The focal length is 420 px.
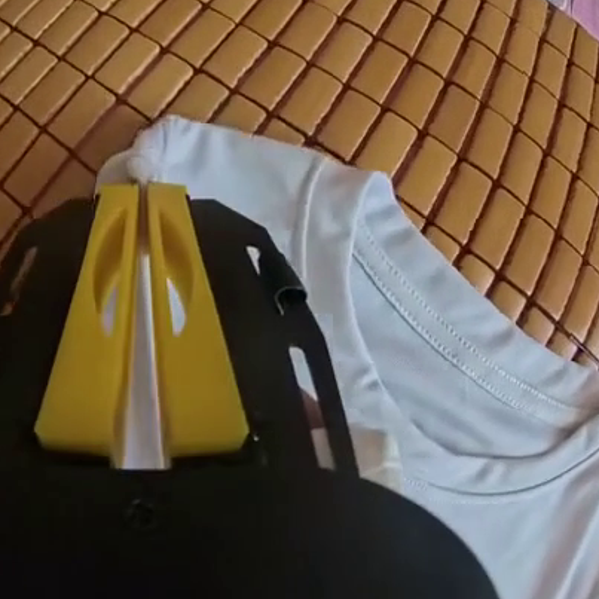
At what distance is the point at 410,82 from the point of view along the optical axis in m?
0.20

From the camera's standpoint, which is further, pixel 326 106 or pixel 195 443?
pixel 326 106

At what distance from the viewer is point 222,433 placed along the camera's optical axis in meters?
0.07

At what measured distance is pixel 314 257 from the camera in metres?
0.17

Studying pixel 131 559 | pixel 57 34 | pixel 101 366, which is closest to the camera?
pixel 131 559

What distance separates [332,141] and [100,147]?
11.3cm

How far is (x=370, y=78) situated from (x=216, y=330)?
0.17 metres

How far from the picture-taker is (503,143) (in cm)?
20.6

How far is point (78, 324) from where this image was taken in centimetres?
7.0

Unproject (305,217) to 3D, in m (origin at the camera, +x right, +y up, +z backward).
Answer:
(0.003, 0.033, -0.173)

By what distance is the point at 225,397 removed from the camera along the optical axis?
7.0 centimetres

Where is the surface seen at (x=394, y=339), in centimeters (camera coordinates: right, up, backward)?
(4.1, -1.8, -18.6)

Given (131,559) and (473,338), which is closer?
(131,559)

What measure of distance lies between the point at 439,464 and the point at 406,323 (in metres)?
0.07

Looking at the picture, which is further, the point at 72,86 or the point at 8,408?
the point at 72,86

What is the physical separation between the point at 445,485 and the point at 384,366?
0.225 feet

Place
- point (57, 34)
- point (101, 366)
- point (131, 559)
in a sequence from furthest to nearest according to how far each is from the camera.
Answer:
1. point (57, 34)
2. point (101, 366)
3. point (131, 559)

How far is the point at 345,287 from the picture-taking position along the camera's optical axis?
176 millimetres

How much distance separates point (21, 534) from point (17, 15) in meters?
0.26

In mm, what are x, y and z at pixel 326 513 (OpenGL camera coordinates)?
(6, -30, -58)

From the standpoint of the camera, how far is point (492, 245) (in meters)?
0.20

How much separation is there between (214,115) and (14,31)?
5.38 inches

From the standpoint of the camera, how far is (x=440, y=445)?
191mm
